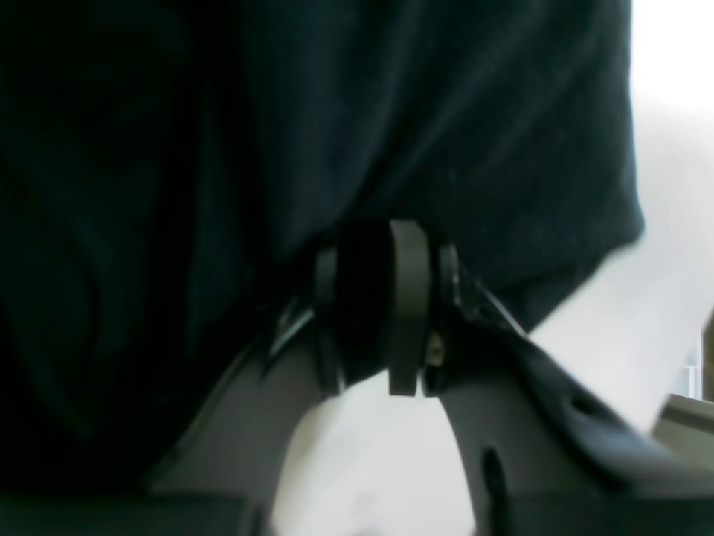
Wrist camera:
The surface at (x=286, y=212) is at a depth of 0.102 metres.
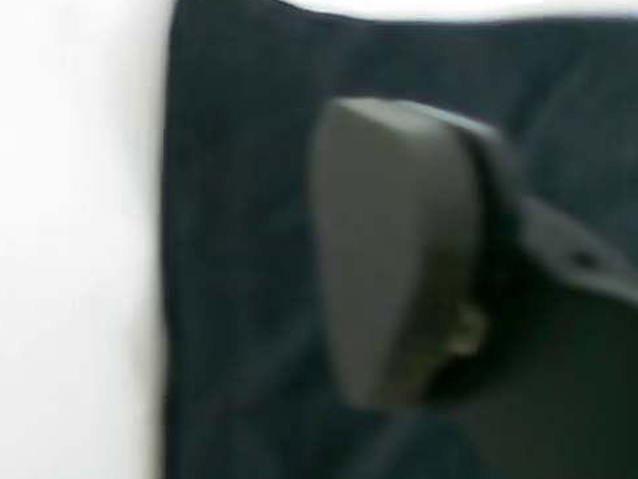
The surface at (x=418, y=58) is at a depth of 0.199 metres.
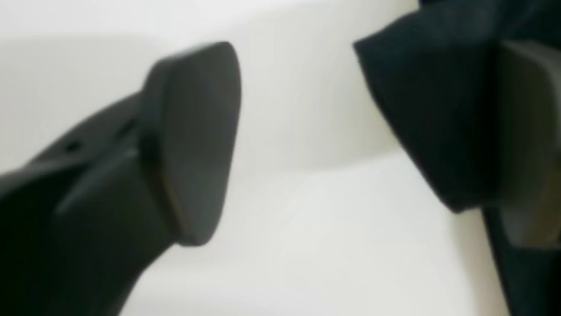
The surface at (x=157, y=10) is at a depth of 0.148 metres.
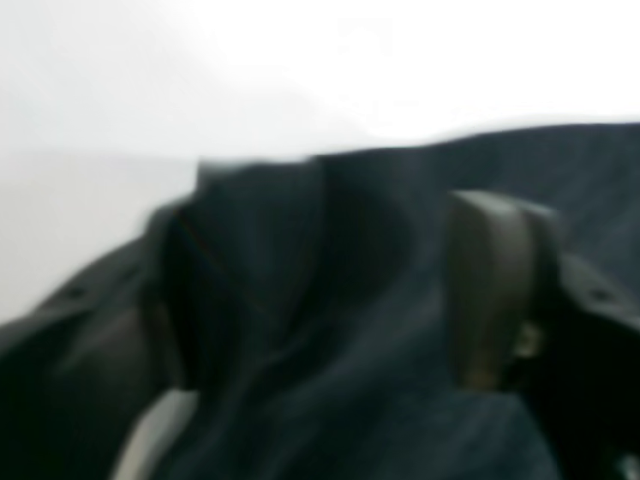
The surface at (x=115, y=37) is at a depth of 0.105 metres.
